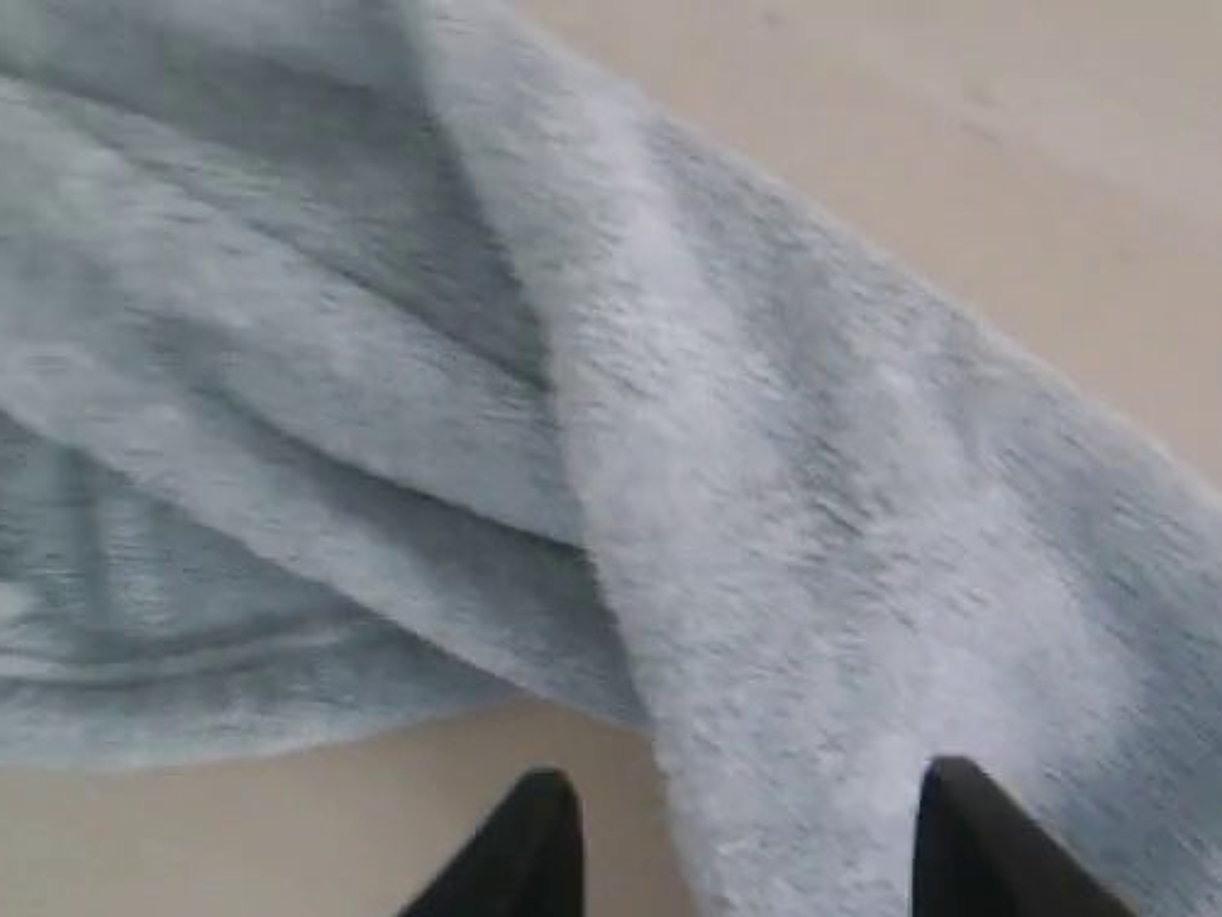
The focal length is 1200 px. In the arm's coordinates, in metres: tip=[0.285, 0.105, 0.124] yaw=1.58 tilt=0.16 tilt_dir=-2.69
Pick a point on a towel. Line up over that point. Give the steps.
Towel: at (896, 588)
Spot straight below the gripper: (769, 626)
Offset right in the image ≈ 0.020 m
Offset up in the image ≈ 0.006 m
Image right, in the arm's axes = (cos(yaw), sin(yaw)) = (cos(1.58), sin(1.58)) = (-0.009, 1.000)
Image up, in the arm's axes = (-sin(yaw), cos(yaw)) = (-1.000, -0.009)
Move = offset right · image right + offset up · image up = 0.020 · (-0.009, 1.000) + 0.006 · (-1.000, -0.009) = (-0.006, 0.020) m
Goal = tip + move = (0.285, 0.105) + (-0.006, 0.020) = (0.279, 0.125) m
Distance to move = √((-0.006)² + 0.020²) = 0.021 m
Lined up already (within 0.02 m)? 0.021 ≥ 0.02, so no
